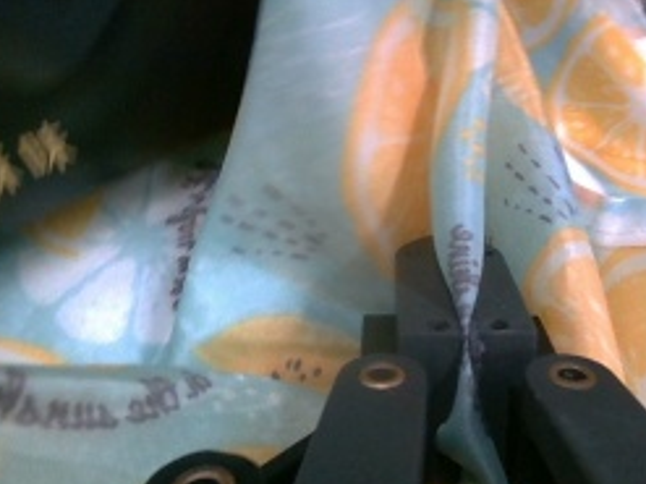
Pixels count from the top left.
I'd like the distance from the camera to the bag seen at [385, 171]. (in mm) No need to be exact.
From where the picture was taken, the bag seen at [385, 171] is about 120 mm away.
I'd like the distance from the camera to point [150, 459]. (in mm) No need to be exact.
From where the picture was taken, point [150, 459] is about 97 mm away.
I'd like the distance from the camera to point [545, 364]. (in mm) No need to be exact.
From where the picture was taken, point [545, 364] is about 72 mm away.
